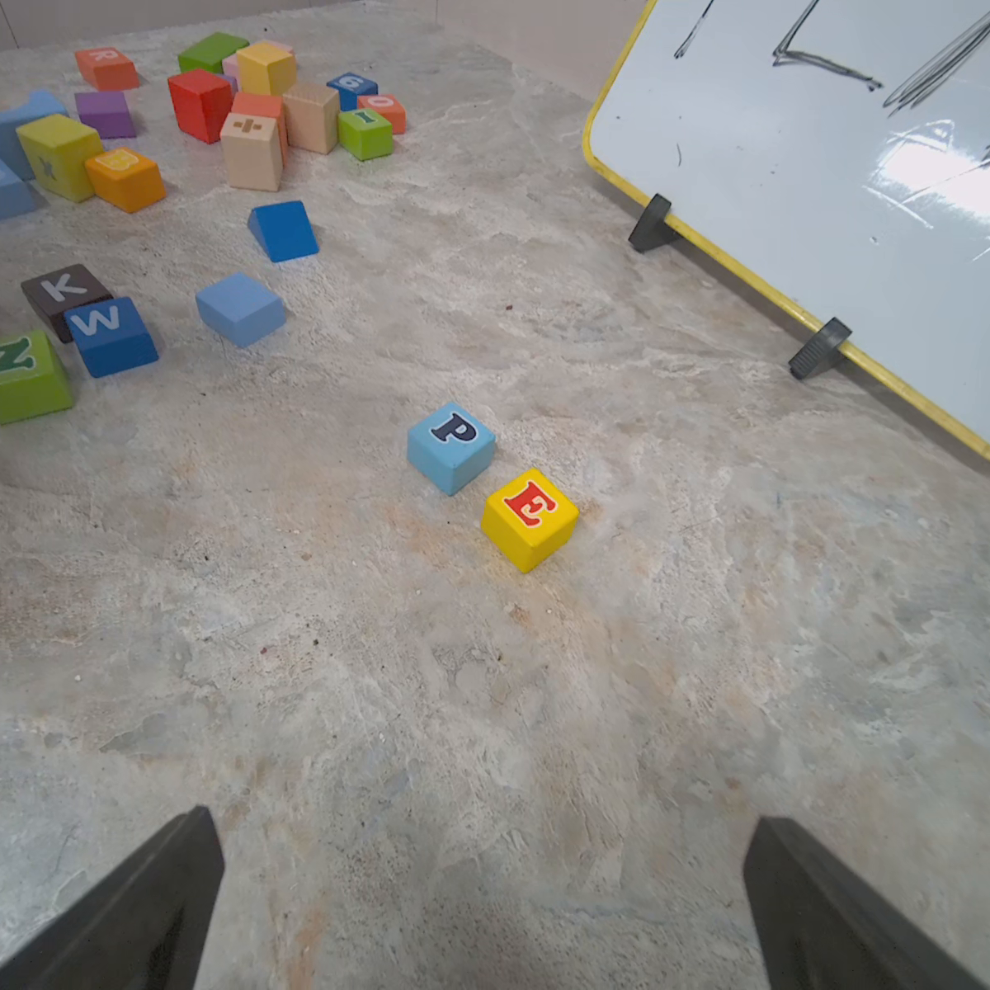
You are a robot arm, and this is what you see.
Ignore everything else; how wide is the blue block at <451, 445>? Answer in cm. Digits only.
3.4
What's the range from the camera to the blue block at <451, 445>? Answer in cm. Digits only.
24.6
